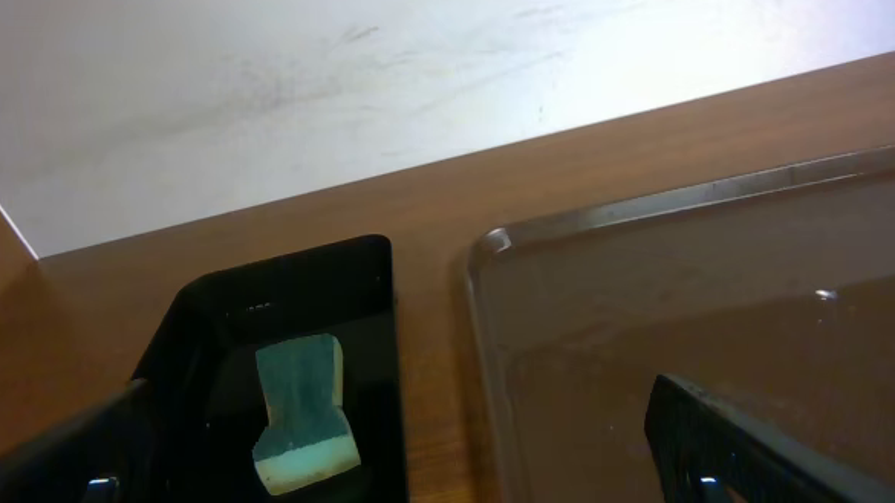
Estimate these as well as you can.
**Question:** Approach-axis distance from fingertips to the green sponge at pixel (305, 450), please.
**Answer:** That'd be 0.114 meters.

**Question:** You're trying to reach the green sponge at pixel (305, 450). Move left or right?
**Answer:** I'd say left.

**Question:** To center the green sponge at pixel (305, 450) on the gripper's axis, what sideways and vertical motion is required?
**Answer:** Move 0.053 meters left and 0.150 meters down.

